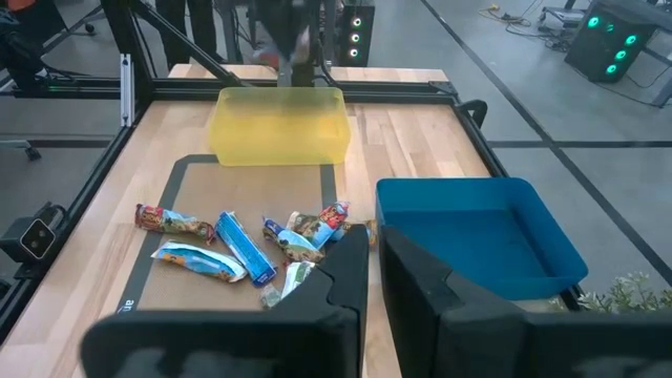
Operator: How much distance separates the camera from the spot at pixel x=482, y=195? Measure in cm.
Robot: Around 56.4 centimeters.
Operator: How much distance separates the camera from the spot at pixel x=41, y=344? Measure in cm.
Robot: Around 39.3 centimeters.
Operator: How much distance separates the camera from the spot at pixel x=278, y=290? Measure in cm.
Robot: Around 46.0 centimeters.
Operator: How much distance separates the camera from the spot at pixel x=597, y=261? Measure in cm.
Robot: Around 158.7 centimeters.
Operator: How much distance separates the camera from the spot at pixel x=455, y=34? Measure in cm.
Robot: Around 352.5 centimeters.
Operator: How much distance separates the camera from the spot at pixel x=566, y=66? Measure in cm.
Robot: Around 312.1 centimeters.
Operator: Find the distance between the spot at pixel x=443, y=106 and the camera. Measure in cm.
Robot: It's roughly 82.9 centimeters from the lens.
